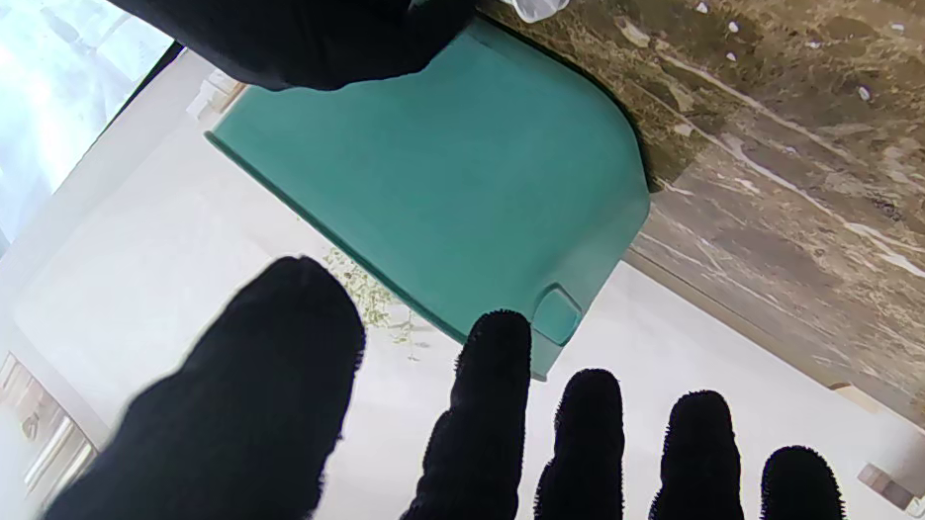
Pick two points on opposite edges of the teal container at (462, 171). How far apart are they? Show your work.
Actual span ≈ 14.0 cm
Opposite edges: (365, 268), (543, 55)
Span in the image = √((543 − 365)² + (268 − 55)²) = 278 px
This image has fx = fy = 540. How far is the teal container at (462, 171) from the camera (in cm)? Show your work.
Depth = focal length × actual span / span in the image = 540 × 14.0 / 278 = 27.2 cm
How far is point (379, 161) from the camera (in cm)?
28.0
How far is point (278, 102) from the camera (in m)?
0.308
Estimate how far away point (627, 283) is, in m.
0.630
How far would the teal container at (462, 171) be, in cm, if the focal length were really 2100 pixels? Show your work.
Depth = focal length × actual span / span in the image = 2100 × 14.0 / 278 = 105.8 cm
